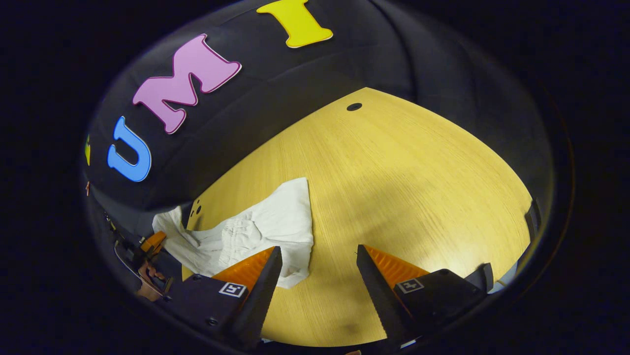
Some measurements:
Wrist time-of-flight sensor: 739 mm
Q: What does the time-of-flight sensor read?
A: The time-of-flight sensor reads 739 mm.
Q: Report the depth value at the wooden table located at column 403, row 187. Give it in cm. Leave out the unit.
A: 24.0
Q: Which has the larger depth value, point column 382, row 291 or point column 408, row 185?
A: point column 408, row 185
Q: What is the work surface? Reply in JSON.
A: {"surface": "wooden table"}
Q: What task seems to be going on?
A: Handling or folding fabric
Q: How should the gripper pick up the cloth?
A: Pinch a raised fold or edge gently between the fingers and lift slowly.
Q: What's the depth to point column 282, row 156? Give it in cm. Leave out the unit.
A: 51.7
